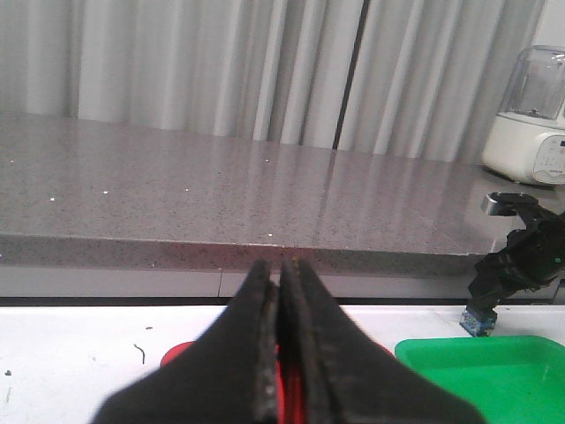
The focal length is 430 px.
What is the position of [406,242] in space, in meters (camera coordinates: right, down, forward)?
(0.193, 0.078, 0.678)

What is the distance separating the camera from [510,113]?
4.287 feet

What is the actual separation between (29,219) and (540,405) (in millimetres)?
650

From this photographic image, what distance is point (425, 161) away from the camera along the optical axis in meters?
1.366

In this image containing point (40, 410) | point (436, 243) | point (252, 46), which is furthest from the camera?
point (252, 46)

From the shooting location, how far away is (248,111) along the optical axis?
122.4 centimetres

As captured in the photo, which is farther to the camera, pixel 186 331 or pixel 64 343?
pixel 186 331

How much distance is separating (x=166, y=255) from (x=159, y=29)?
0.731m

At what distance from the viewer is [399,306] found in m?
0.677

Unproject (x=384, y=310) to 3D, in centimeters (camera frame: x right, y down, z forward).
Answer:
(15.3, 17.8, 65.6)

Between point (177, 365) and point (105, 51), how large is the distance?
3.666ft

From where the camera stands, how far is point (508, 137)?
1.275 m

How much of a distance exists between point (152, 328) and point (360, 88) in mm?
956

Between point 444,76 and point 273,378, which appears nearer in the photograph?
point 273,378

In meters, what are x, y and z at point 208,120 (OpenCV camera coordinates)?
(-0.205, -0.197, 1.191)

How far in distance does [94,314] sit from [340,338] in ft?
1.744

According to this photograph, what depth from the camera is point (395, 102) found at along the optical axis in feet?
4.270

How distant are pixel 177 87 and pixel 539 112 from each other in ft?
3.371

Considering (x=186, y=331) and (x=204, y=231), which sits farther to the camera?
(x=204, y=231)

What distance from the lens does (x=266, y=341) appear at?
0.265 ft

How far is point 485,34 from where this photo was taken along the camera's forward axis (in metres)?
1.305

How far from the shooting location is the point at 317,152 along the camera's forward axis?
47.88 inches

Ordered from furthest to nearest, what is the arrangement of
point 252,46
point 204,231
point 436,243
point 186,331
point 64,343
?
point 252,46 > point 436,243 > point 204,231 > point 186,331 > point 64,343
